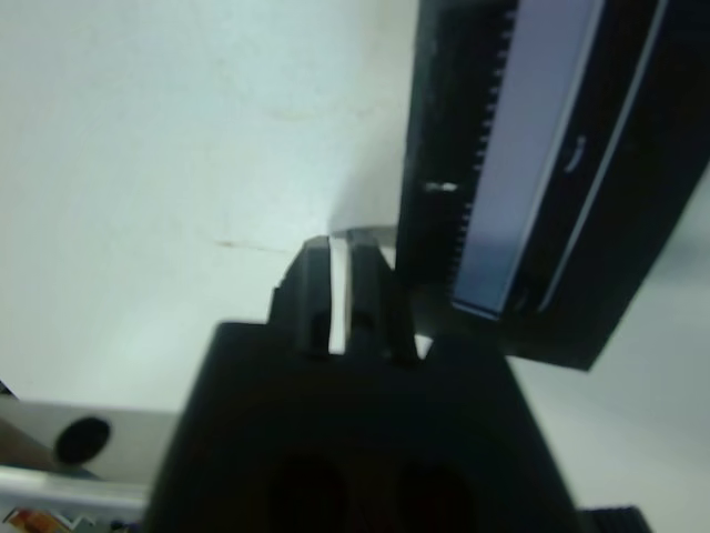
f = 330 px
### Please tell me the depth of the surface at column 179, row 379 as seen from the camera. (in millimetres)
234mm

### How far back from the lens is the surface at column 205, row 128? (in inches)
4.6in

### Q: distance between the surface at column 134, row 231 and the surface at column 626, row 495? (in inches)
10.9in

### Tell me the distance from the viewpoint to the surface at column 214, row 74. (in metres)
0.105m

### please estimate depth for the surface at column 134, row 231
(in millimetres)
160mm

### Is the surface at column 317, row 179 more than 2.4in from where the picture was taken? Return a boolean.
true

